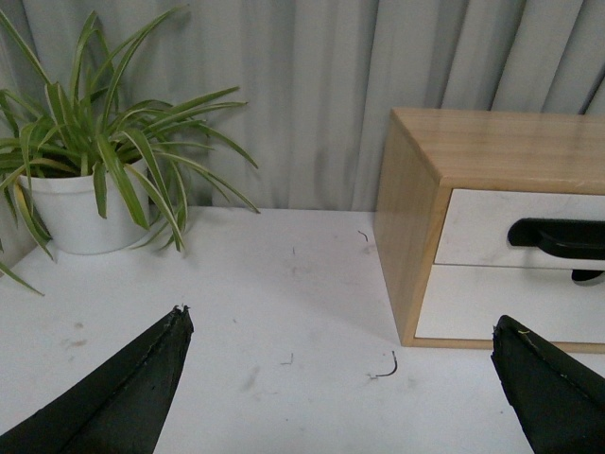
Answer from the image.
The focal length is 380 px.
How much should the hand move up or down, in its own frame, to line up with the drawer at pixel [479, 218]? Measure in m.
down 0.088 meters
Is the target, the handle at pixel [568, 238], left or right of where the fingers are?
right
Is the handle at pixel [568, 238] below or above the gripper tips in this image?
above
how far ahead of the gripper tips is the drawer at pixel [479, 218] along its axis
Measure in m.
0.221 meters
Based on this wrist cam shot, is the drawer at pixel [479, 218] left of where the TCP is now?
no
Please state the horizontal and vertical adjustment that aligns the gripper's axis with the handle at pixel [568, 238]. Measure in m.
right 0.224 meters, then down 0.098 meters
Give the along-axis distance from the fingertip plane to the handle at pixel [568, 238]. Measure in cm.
20.1 centimeters
